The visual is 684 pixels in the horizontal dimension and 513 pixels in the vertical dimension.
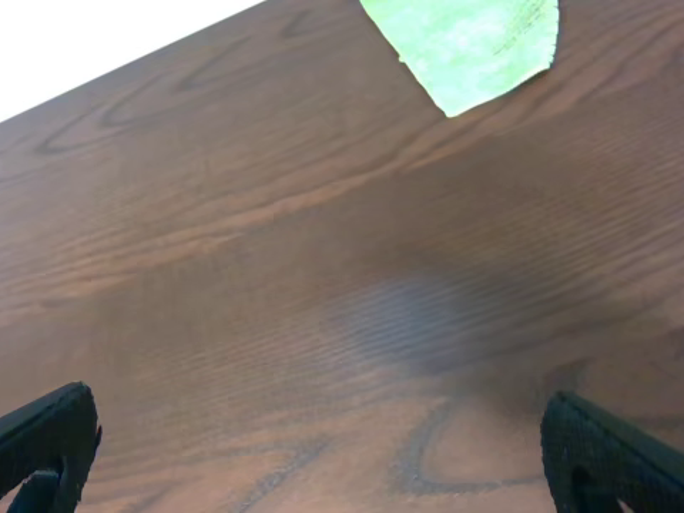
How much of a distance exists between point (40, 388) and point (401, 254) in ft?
1.021

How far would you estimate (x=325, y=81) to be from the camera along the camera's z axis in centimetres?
46.6

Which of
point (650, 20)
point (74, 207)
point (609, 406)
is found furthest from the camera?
point (74, 207)

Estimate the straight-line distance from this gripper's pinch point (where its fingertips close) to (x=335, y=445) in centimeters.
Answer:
20.8

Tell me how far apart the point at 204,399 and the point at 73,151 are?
37.1 cm

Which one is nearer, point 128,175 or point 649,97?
point 649,97

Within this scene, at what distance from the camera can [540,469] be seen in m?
0.253

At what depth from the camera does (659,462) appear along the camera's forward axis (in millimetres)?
68

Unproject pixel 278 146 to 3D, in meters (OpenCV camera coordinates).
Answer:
(-0.061, -0.105, 0.435)

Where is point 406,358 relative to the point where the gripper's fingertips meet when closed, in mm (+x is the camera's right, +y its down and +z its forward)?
(47, 31, 208)

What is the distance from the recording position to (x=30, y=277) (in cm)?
43.4

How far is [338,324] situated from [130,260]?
212 mm

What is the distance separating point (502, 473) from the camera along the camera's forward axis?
0.843 ft

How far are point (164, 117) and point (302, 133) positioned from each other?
182mm

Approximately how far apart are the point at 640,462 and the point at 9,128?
2.439 feet

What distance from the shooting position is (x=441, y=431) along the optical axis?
27.5 centimetres

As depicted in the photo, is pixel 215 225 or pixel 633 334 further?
pixel 215 225

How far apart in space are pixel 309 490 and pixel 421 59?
0.376 meters

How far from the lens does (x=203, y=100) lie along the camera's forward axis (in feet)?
1.658

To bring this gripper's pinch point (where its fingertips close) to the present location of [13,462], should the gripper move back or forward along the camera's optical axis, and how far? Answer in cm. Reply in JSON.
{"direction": "back", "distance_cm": 2.7}

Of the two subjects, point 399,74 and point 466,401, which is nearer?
point 466,401

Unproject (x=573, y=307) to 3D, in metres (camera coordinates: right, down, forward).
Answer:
(0.142, 0.031, 0.292)

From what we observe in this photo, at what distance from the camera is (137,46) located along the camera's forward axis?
0.587 metres

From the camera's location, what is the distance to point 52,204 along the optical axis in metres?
0.482

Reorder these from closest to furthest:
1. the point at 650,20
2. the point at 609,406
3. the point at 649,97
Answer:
the point at 609,406
the point at 649,97
the point at 650,20

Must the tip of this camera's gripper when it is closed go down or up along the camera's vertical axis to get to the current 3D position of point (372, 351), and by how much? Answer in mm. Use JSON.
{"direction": "down", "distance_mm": 29}

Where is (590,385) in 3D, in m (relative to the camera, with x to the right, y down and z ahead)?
(0.140, 0.073, 0.269)
